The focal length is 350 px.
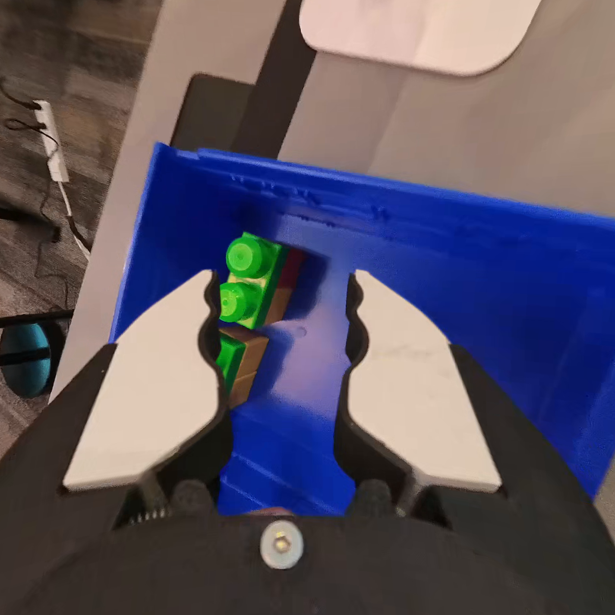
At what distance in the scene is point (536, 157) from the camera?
0.781 ft

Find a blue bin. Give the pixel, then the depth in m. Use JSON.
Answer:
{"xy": [453, 229], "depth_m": 0.199}

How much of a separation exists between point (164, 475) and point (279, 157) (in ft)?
0.93

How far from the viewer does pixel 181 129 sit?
1.081 ft

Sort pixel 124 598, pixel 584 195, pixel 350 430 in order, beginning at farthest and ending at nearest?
pixel 584 195 > pixel 350 430 > pixel 124 598

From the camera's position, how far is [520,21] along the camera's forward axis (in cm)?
23.6

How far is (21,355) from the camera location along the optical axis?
140.7cm

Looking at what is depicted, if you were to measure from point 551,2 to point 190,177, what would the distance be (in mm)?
262

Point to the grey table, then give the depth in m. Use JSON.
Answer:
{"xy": [543, 130], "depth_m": 0.237}

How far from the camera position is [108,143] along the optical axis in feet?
4.44

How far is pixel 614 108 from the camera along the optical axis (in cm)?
22.5

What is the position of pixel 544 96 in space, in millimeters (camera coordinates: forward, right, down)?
(236, 151, -137)

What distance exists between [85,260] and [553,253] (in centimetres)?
164.0

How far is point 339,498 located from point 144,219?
237 millimetres

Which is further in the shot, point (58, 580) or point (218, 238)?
point (218, 238)

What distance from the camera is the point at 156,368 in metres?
0.08

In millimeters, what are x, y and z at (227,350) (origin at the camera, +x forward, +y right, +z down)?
(251, -61, 31)

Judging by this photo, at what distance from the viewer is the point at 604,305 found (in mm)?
214

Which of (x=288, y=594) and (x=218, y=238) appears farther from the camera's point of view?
(x=218, y=238)
